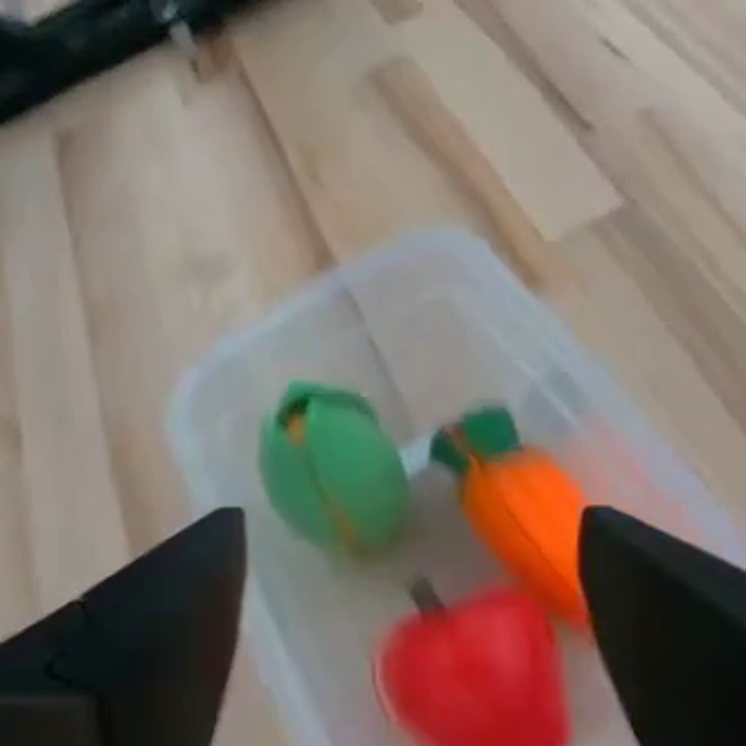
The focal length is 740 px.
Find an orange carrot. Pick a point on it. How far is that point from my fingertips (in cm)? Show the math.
Where the fingertips would meet: pixel (426, 535), depth ≈ 10.9 cm
Orange carrot: pixel (535, 512), depth ≈ 23.9 cm
Forward = object depth - fingertip depth = 23.9 - 10.9 = 13.0 cm
Right of the fingertips ≈ 4.8 cm
Down from the fingertips ≈ 1.5 cm
Distance = √(forward² + right² + down²) = √(13.0² + 4.8² + 1.5²) = 13.9 cm
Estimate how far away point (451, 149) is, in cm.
38.8
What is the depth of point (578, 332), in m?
0.315
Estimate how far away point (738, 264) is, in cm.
31.1
